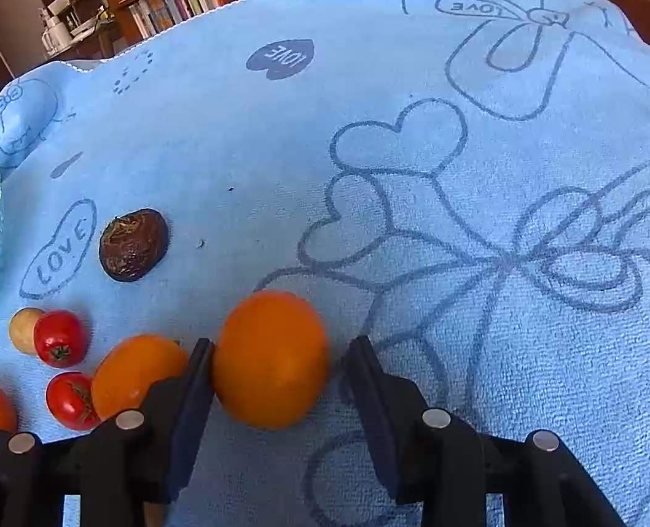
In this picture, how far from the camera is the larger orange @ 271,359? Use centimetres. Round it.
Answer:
10 centimetres
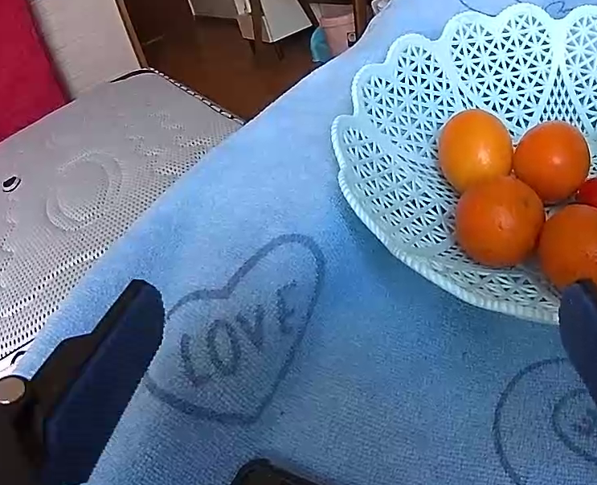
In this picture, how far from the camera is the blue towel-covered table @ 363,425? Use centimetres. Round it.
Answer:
17 centimetres
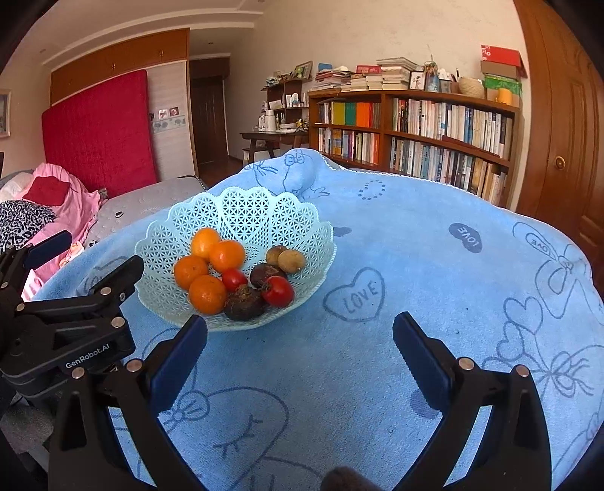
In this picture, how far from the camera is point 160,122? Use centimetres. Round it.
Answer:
262 centimetres
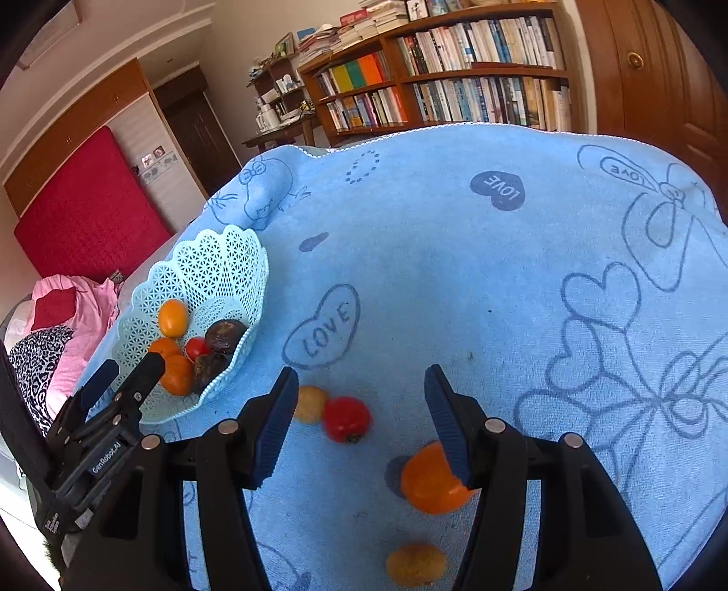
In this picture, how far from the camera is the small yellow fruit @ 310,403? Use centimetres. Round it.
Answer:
16 centimetres
